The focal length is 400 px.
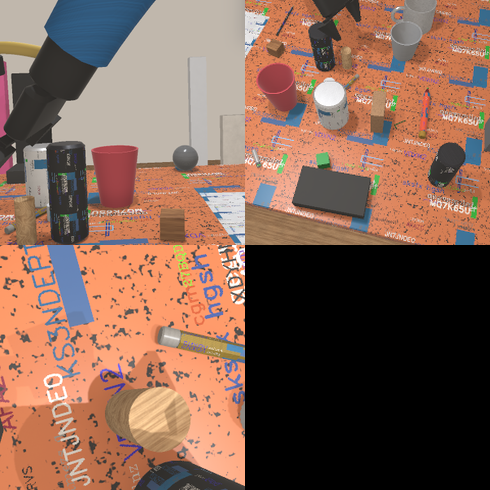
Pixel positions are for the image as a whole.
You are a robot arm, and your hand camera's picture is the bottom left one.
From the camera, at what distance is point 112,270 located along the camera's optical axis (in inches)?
9.02

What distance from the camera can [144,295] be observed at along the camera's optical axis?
0.761 ft

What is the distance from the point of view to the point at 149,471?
0.219 meters

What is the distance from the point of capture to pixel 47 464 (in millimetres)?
214

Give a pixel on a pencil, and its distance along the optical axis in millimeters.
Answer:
[235,352], 230 millimeters

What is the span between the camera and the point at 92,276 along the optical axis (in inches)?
8.92

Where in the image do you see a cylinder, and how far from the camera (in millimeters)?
(149, 418), 164 millimeters

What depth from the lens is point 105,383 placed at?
22.4cm

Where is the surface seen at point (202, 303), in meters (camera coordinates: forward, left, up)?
(0.239, -0.048, 0.038)

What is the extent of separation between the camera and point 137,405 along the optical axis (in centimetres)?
16.3

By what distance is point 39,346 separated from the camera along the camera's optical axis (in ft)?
0.715
